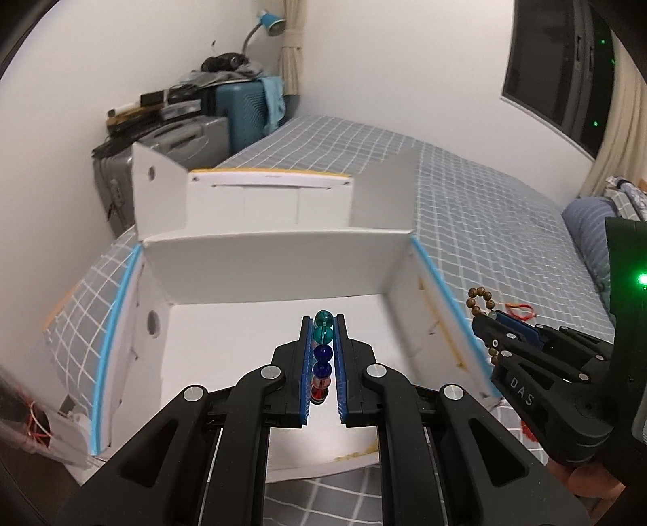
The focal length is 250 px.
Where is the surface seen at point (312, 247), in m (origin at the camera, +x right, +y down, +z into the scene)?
(-0.010, -0.021, 0.283)

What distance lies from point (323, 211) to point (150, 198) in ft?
1.079

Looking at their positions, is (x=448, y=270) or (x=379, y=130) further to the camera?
(x=379, y=130)

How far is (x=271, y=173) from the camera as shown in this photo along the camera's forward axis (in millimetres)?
457

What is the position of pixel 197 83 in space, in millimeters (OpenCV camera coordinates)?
(-430, -628, 610)

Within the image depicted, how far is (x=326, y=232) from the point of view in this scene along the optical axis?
10.79 inches

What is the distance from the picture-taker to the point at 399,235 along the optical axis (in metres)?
0.297

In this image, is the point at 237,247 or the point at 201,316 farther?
the point at 201,316

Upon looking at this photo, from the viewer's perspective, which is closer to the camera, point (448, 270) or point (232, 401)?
point (232, 401)

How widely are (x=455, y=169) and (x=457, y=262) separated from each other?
2.090 ft

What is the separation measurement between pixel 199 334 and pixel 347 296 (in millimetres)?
216

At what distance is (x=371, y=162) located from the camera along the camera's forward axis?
834 mm

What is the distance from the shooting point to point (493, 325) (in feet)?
0.480

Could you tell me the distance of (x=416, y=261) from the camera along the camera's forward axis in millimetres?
290

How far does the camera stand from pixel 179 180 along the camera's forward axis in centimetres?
36.8

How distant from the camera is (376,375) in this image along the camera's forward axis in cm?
7.5

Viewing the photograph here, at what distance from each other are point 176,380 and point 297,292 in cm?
19.7

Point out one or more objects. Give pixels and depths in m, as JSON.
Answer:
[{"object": "white box", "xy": [283, 324], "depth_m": 0.316}]
